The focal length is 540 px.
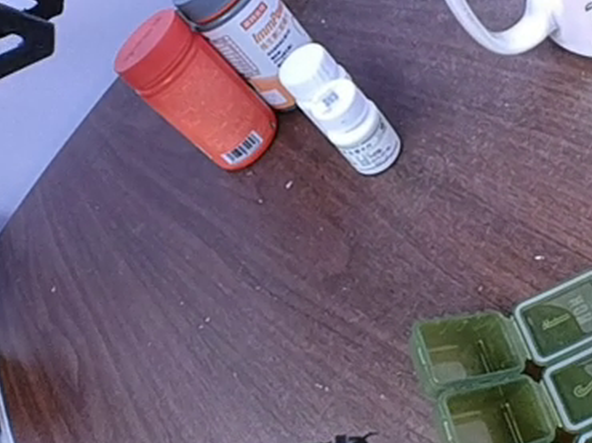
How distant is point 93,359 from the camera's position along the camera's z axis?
0.36 meters

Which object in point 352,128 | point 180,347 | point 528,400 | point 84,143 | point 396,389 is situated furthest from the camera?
point 84,143

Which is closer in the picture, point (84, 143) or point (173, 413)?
point (173, 413)

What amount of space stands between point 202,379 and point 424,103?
0.20 metres

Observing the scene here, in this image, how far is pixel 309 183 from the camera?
318 millimetres

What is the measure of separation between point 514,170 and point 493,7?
12.6cm

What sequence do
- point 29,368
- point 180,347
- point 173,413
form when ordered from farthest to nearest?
point 29,368, point 180,347, point 173,413

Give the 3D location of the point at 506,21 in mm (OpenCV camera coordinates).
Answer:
(124, -117, 289)

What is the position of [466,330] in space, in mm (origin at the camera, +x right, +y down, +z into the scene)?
(63, 41, 194)

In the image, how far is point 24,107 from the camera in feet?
1.98

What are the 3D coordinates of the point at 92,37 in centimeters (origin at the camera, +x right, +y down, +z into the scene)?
(-25.7, -22.4, 61.8)

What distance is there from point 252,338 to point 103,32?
50.0cm

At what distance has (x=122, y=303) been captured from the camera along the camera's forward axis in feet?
1.21

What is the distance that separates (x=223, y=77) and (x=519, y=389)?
240 millimetres

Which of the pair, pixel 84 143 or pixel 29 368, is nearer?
pixel 29 368

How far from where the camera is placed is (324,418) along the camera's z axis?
0.24 m

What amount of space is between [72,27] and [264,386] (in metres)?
0.53

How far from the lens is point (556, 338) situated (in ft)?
0.62

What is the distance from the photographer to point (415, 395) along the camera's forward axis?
0.22m

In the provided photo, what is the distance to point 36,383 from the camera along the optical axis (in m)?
0.38

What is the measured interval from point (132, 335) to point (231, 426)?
114mm

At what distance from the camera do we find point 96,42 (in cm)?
62.4

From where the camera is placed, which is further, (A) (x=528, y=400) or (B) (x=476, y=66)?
(B) (x=476, y=66)
